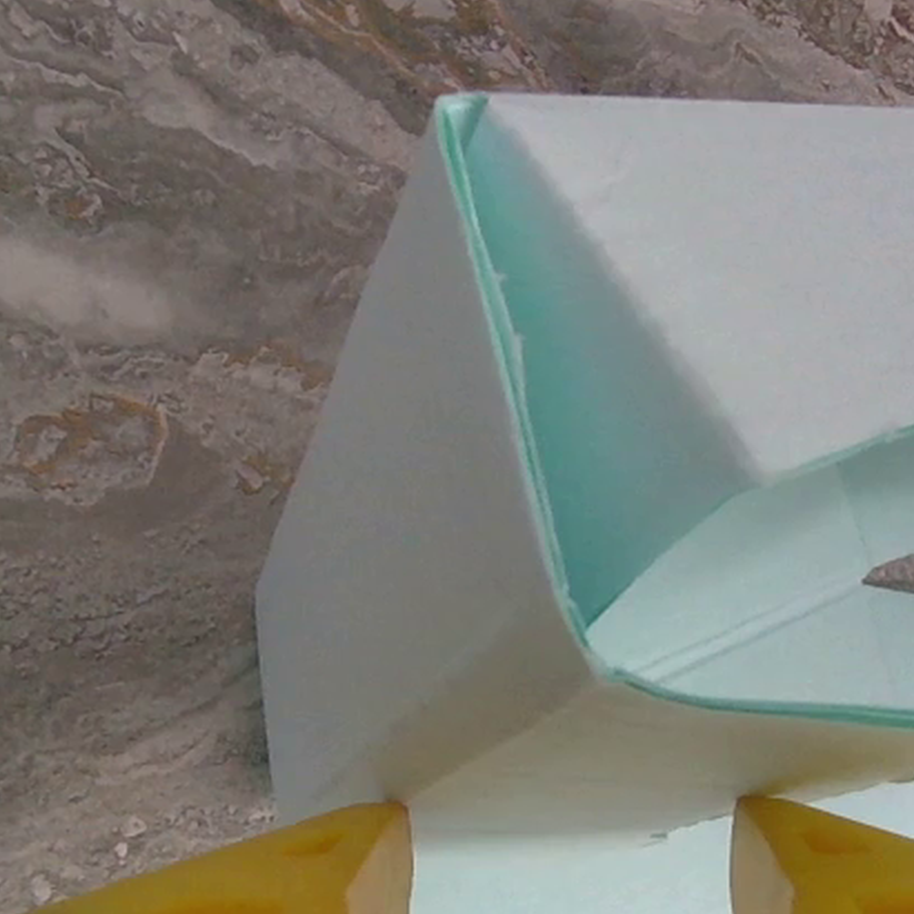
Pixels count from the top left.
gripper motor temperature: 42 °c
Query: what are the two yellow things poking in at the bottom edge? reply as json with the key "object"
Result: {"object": "gripper fingers"}
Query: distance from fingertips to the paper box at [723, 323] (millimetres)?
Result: Around 59 mm
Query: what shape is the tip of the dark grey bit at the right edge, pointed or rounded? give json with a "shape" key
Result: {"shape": "pointed"}
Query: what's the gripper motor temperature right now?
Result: the gripper motor is at 42 °c.
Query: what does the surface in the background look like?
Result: grey-brown, stone-like with rusty veins
